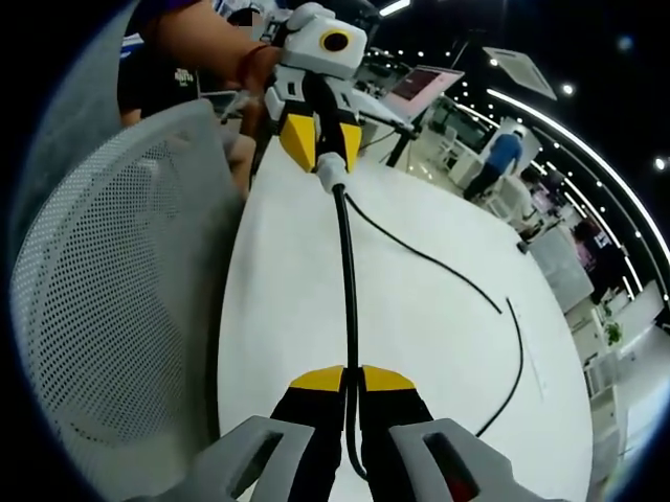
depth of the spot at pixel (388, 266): 13.3 inches
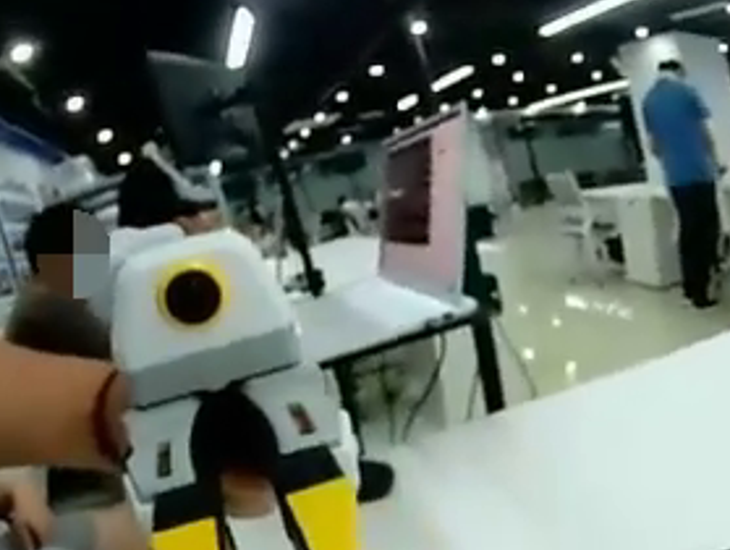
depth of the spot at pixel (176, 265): 8.7 inches
